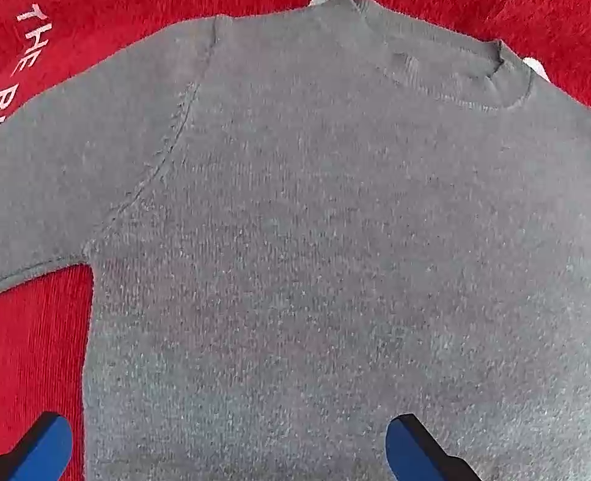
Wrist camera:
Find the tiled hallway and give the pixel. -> I can't answer that: there isn't a tiled hallway in the photo.
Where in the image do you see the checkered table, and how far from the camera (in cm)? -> I'd need a view that shows the checkered table, and this one doesn't.
